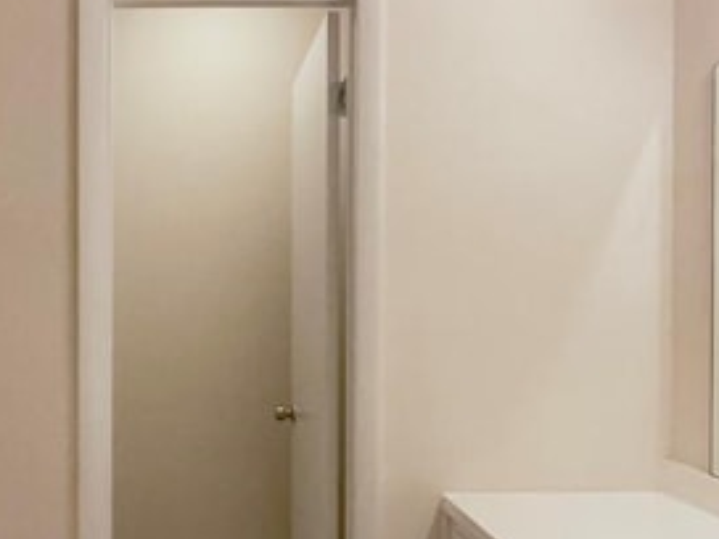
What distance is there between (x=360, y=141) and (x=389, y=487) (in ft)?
2.71

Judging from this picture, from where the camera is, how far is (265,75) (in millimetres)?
2886

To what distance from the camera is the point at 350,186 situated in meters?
1.90

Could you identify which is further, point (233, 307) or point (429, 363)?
point (233, 307)

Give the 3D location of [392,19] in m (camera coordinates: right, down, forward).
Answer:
(0.06, -0.58, 1.90)

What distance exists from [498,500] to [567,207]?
72 cm

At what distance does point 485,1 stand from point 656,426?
3.60ft

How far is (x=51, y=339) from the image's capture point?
169cm

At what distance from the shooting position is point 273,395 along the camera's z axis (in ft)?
9.33

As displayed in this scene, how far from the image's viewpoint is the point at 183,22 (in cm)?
282

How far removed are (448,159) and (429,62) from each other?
0.24m

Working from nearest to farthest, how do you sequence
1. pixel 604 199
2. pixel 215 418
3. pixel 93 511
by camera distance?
pixel 93 511, pixel 604 199, pixel 215 418

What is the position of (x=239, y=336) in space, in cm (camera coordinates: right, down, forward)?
(-46, 26, 281)

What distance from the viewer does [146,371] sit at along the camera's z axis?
2730mm

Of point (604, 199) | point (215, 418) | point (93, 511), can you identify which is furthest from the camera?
point (215, 418)

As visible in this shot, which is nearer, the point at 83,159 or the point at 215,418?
the point at 83,159

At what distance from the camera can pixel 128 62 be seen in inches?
109

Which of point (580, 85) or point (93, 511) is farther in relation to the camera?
point (580, 85)

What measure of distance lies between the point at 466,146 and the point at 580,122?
276mm

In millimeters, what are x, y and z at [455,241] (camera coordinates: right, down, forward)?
(212, -59, 1904)

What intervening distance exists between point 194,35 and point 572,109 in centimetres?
148

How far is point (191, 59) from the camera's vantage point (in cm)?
282

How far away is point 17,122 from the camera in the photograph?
171 centimetres
